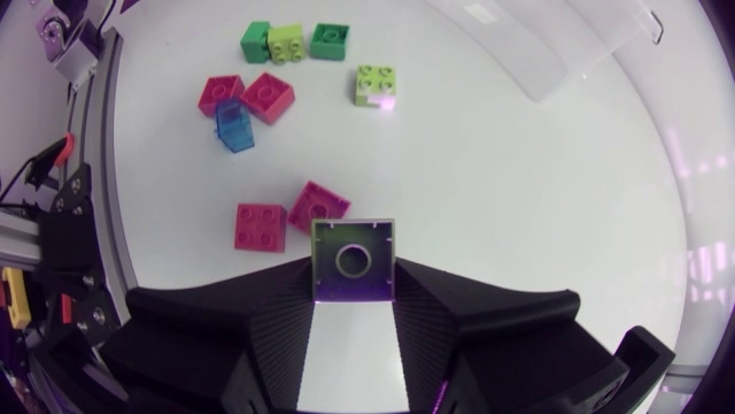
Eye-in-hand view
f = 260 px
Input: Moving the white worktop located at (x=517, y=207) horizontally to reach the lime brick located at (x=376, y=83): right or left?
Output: left
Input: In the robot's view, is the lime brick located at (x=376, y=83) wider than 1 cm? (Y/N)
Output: Y
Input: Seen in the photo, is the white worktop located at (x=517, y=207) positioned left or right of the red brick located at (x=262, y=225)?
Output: right
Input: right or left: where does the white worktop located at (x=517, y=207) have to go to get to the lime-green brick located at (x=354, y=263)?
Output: left
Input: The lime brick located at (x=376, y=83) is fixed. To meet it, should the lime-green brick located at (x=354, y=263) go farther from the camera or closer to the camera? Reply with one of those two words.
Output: farther
